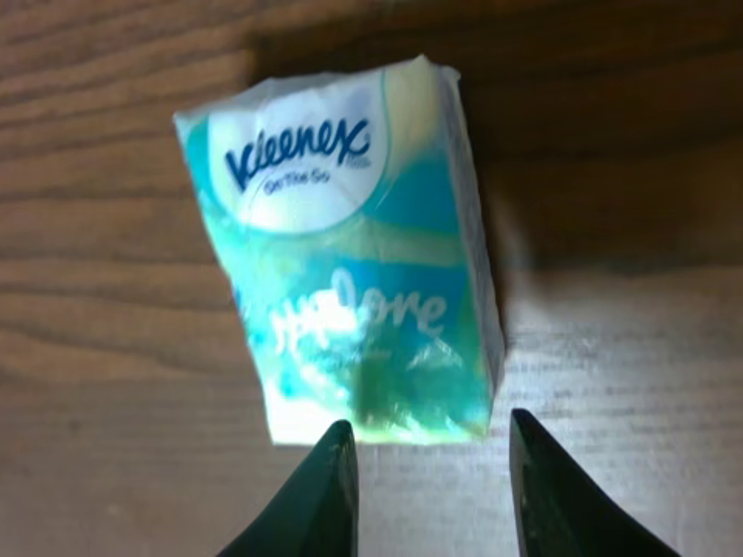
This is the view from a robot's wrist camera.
In the direction the gripper is pointing, how far off is the mint-green pouch at [328, 155]? Measure in mm. Roughly is fine.
Answer:
About 16 millimetres.
In the image seen by the wrist camera, must the arm shift upward or downward to aim at the mint-green pouch at [328, 155]?
Answer:
Up.
teleop check: sideways distance from claw to the mint-green pouch at [328, 155]? Measure in mm. Roughly is fine.
Answer:
Left: 16 millimetres.
